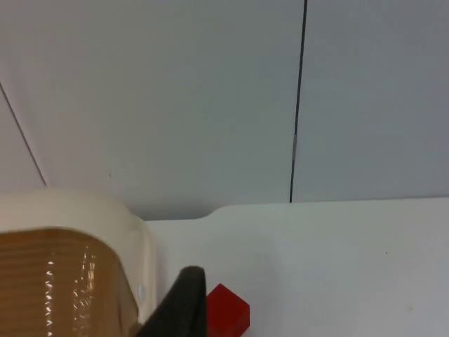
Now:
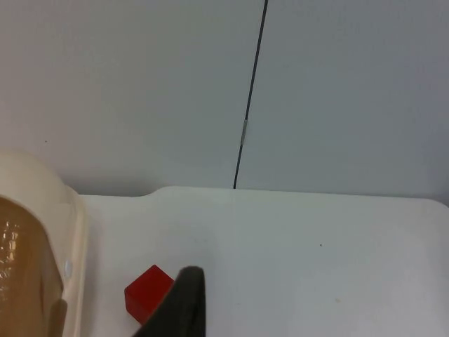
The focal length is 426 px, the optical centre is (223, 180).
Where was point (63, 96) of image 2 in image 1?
[122, 131]
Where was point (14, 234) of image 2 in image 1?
[91, 264]
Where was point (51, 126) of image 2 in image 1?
[113, 159]
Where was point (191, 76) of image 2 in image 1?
[238, 98]
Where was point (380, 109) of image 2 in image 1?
[434, 108]
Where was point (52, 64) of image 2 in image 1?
[111, 104]
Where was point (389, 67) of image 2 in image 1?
[438, 66]
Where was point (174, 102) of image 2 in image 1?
[224, 125]
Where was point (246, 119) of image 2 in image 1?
[296, 133]
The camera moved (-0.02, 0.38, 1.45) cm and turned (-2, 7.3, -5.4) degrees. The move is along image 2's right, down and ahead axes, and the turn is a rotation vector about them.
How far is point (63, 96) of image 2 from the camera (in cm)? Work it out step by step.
Same point in image 1: (122, 131)
Lens distortion: small
With the camera's turn undone = (122, 131) rotated by (2, -7.3, 5.4) degrees = (68, 101)
Parallax in x = 68 - 63 = 5 px, too small to triangulate
Depth ≈ 56.9 cm
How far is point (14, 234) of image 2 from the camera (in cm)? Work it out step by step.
Same point in image 1: (91, 264)
Lens distortion: small
With the camera's turn undone = (91, 264) rotated by (2, -7.3, 5.4) degrees = (23, 237)
Parallax in x = 23 - 14 = 9 px, too small to triangulate
Depth ≈ 34.0 cm
